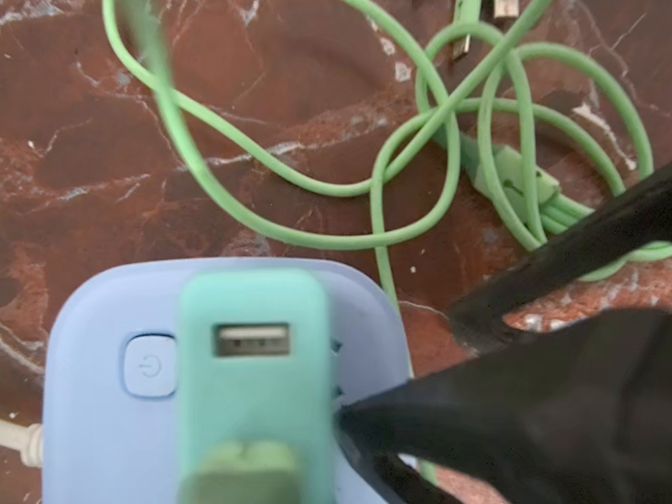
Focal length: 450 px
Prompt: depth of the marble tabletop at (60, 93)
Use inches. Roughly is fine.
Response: Depth: 6in.

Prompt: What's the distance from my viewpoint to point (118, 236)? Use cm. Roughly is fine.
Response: Looks like 15cm.

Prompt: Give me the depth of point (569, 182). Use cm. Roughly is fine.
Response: Depth: 16cm.

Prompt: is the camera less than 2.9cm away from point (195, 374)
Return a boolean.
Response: False

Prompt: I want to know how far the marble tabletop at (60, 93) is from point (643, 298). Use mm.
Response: Looks like 204mm.

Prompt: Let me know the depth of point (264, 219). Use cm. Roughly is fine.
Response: Around 15cm.

